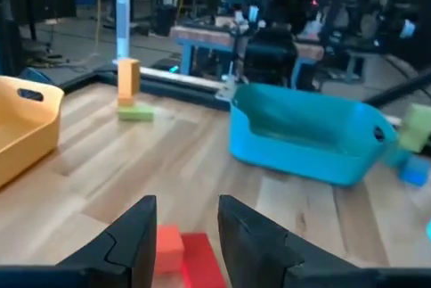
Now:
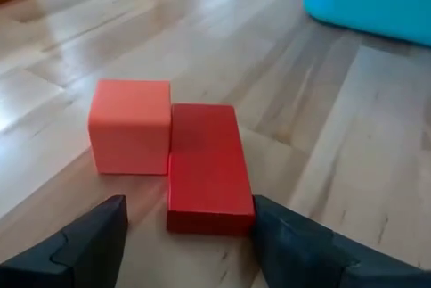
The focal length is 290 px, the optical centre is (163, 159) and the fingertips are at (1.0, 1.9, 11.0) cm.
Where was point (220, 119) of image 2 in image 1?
[201, 240]
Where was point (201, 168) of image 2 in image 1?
[196, 268]
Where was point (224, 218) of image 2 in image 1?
out of view
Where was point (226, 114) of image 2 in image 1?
[203, 238]
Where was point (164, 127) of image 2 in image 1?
[181, 252]
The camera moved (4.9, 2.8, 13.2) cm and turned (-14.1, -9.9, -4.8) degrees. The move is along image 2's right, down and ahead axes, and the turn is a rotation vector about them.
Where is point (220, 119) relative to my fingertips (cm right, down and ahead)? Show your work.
In image 1: (201, 240)
Lens distortion: small
Corrected for the turn = (201, 240) rotated by (14.1, 9.9, 4.8) degrees = (247, 173)
Parallax in y = 173 − 119 = 54 px
Pixels from centre = 173 − 159 = 14 px
Depth = (focal length × move down − pixels from centre × move ahead) ÷ parallax = (290 × 2.8 − 14 × 13.2) ÷ 54 = (812 − 184.8) ÷ 54 = 627.2 ÷ 54 = 11.6 cm
Right of the camera = (x − centre x) × depth ÷ focal length = (220 − 163) × 11.6 ÷ 290 = 2.3 cm
Down from the camera = (y − centre y) × depth ÷ focal length = (119 − 159) × 11.6 ÷ 290 = -1.6 cm
From the fingertips = (right, down, depth) − fingertips = (2.3, -1.6, 11.6) − (1.0, 1.9, 11.0) = (1.3, -3.5, 0.6) cm
Would the fingertips close on that exact spot? no
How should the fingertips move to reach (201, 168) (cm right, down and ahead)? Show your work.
In image 1: (196, 268)
Lens distortion: small
Corrected for the turn = (196, 268) rotated by (14.1, 9.9, 4.8) degrees = (239, 198)
Parallax in x = 239 − 201 = 38 px
Pixels from centre = 239 − 163 = 76 px
Depth = (focal length × move right − pixels from centre × move ahead) ÷ parallax = (290 × 4.9 − 76 × 13.2) ÷ 38 = (1421 − 1003.2) ÷ 38 = 417.8 ÷ 38 = 11.0 cm
Right of the camera = (x − centre x) × depth ÷ focal length = (201 − 163) × 11.0 ÷ 290 = 1.4 cm
Down from the camera = (y − centre y) × depth ÷ focal length = (168 − 159) × 11.0 ÷ 290 = 0.3 cm
From the fingertips = (right, down, depth) − fingertips = (1.4, 0.3, 11.0) − (1.0, 1.9, 11.0) = (0.4, -1.6, 0.0) cm
Would the fingertips close on that exact spot? maybe
